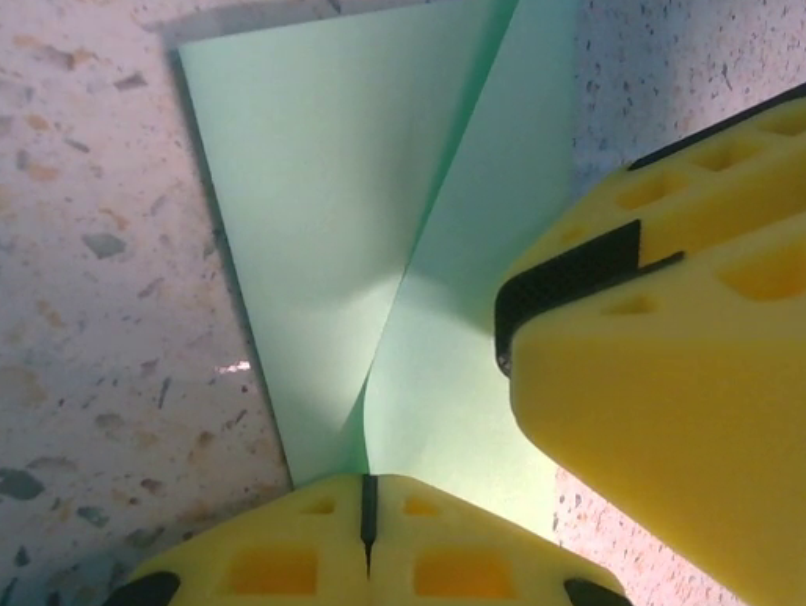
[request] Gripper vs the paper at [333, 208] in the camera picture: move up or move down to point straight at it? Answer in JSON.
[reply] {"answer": "up"}
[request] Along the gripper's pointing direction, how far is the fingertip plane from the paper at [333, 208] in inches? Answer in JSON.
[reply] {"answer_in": 0.5}
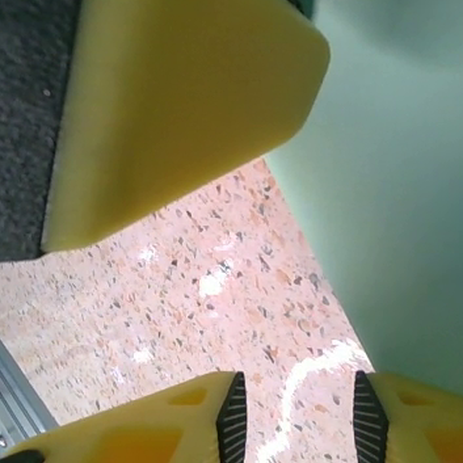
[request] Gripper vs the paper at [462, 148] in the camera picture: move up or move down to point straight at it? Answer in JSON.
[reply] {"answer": "up"}
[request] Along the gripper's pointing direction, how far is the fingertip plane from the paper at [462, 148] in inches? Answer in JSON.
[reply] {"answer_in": 0.3}
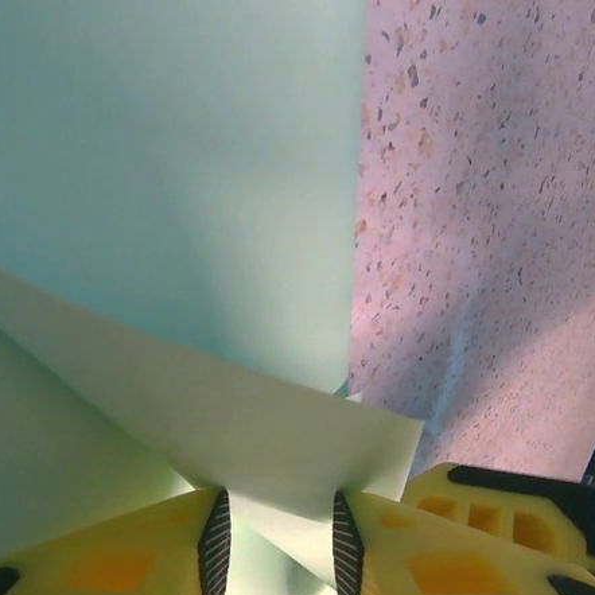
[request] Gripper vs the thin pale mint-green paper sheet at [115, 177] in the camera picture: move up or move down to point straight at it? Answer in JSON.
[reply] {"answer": "up"}
